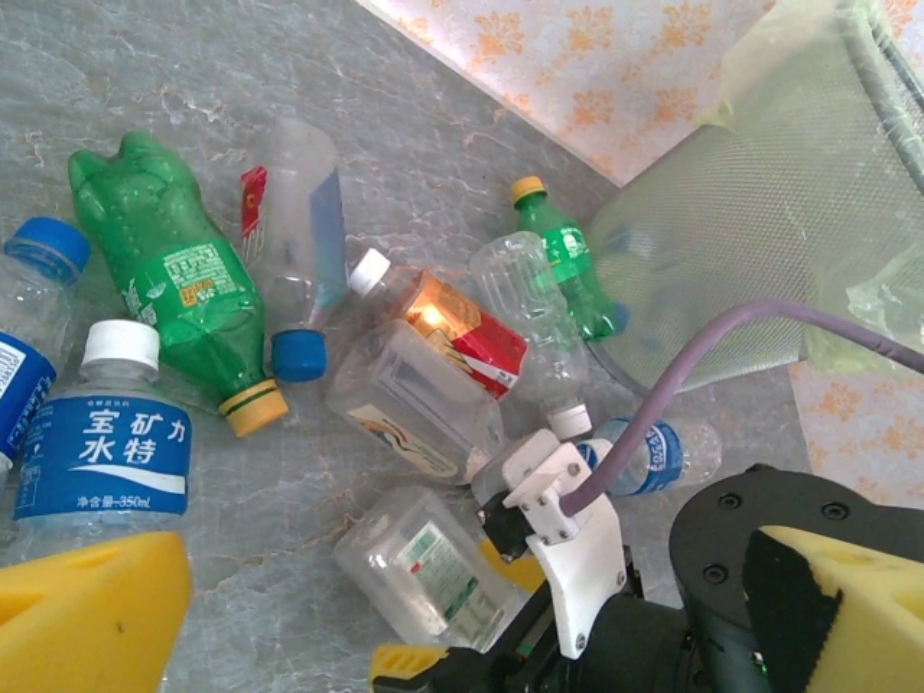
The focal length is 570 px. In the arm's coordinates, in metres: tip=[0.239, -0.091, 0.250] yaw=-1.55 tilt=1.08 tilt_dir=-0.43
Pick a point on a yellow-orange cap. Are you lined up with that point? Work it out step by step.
Yellow-orange cap: at (254, 407)
Going straight down, the gripper lands at: (145, 606)
Gap right in the image ~ 0.023 m
Gap up in the image ~ 0.092 m
Image right, in the arm's axes = (cos(yaw), sin(yaw)) = (cos(-1.55), sin(-1.55)) = (0.021, -1.000)
Image up, in the arm's axes = (-sin(yaw), cos(yaw)) = (1.000, 0.021)
Move = gap right * image right + gap up * image up = 0.023 * (0.021, -1.000) + 0.092 * (1.000, 0.021) = (0.092, -0.021) m
New position = tip + move = (0.239, -0.091) + (0.092, -0.021) = (0.331, -0.112) m
Distance to move = sqrt(0.092**2 + (-0.021)**2) = 0.094 m
Lined up (within 0.02 m)? 0.094 >= 0.02, so no
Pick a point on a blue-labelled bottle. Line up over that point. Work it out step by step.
Blue-labelled bottle: at (107, 446)
Going straight down, the gripper lands at: (145, 606)
Gap right in the image ~ -0.038 m
Gap up in the image ~ 0.055 m
Image right, in the arm's axes = (cos(yaw), sin(yaw)) = (cos(-1.55), sin(-1.55)) = (0.021, -1.000)
Image up, in the arm's axes = (-sin(yaw), cos(yaw)) = (1.000, 0.021)
Move = gap right * image right + gap up * image up = -0.038 * (0.021, -1.000) + 0.055 * (1.000, 0.021) = (0.054, 0.039) m
New position = tip + move = (0.239, -0.091) + (0.054, 0.039) = (0.293, -0.052) m
Distance to move = sqrt(0.054**2 + 0.039**2) = 0.067 m
Already lined up (within 0.02 m)? 0.067 >= 0.02, so no
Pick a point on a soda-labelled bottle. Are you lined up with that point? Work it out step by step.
Soda-labelled bottle: at (181, 277)
Going straight down, the gripper lands at: (145, 606)
Gap right in the image ~ -0.027 m (as if seen from straight overhead; perspective puts the point's pixel right of the landing spot)
Gap up in the image ~ 0.142 m
Image right, in the arm's axes = (cos(yaw), sin(yaw)) = (cos(-1.55), sin(-1.55)) = (0.021, -1.000)
Image up, in the arm's axes = (-sin(yaw), cos(yaw)) = (1.000, 0.021)
Move = gap right * image right + gap up * image up = -0.027 * (0.021, -1.000) + 0.142 * (1.000, 0.021) = (0.141, 0.030) m
New position = tip + move = (0.239, -0.091) + (0.141, 0.030) = (0.380, -0.061) m
Distance to move = sqrt(0.141**2 + 0.030**2) = 0.144 m
Lined up (within 0.02 m)? 0.144 >= 0.02, so no
